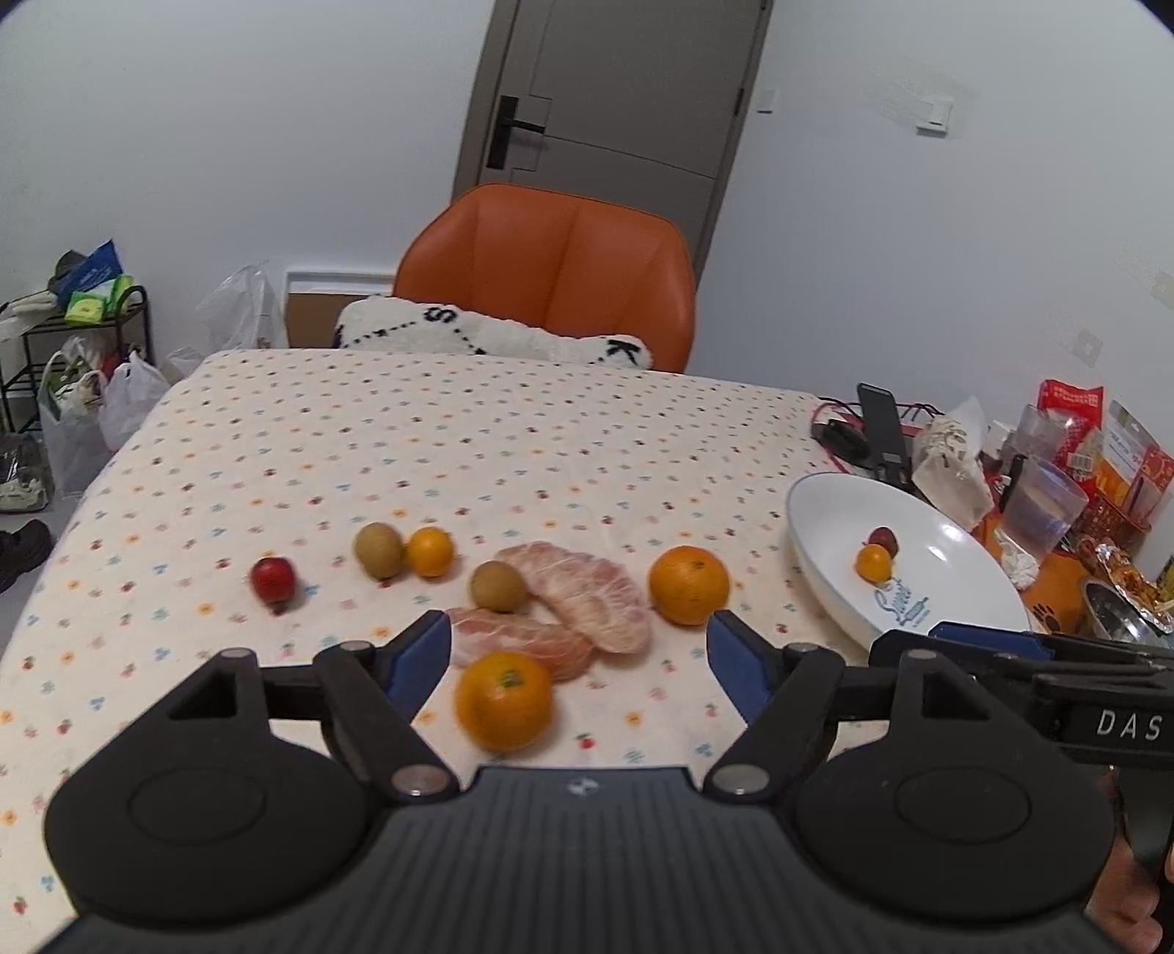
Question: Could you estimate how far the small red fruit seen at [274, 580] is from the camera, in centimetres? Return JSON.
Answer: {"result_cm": 21.5}

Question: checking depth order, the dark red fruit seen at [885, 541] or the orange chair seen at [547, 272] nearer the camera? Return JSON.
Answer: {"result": "dark red fruit"}

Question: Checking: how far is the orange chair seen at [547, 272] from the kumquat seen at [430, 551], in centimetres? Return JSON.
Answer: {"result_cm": 69.0}

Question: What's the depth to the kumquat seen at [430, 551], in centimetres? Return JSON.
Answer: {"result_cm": 25.8}

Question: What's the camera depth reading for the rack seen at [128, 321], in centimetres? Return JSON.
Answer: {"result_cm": 115.3}

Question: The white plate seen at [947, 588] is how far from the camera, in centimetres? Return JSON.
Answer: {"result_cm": 34.3}

